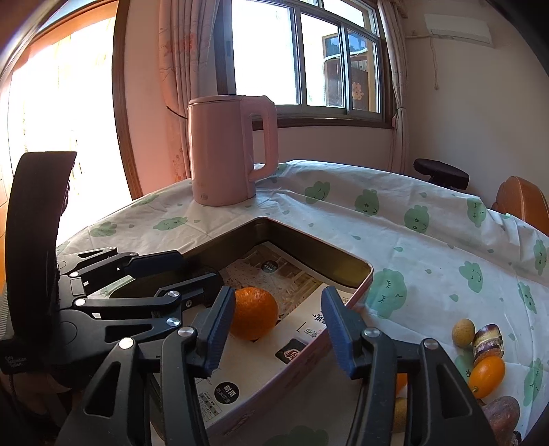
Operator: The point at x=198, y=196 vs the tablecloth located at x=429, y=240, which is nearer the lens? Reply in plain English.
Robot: Of the point at x=198, y=196 and the tablecloth located at x=429, y=240, the shallower in depth is the tablecloth located at x=429, y=240.
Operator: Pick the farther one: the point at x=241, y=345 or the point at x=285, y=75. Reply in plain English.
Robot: Of the point at x=241, y=345 and the point at x=285, y=75, the one with the larger depth is the point at x=285, y=75.
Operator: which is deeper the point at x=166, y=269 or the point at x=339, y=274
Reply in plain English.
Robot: Of the point at x=166, y=269 and the point at x=339, y=274, the more remote from the camera is the point at x=339, y=274.
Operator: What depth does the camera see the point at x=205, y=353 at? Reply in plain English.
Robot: From the look of it, the point at x=205, y=353 is 69 mm from the camera.
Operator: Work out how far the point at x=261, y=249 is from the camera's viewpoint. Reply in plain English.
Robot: The point at x=261, y=249 sits 263 mm from the camera.
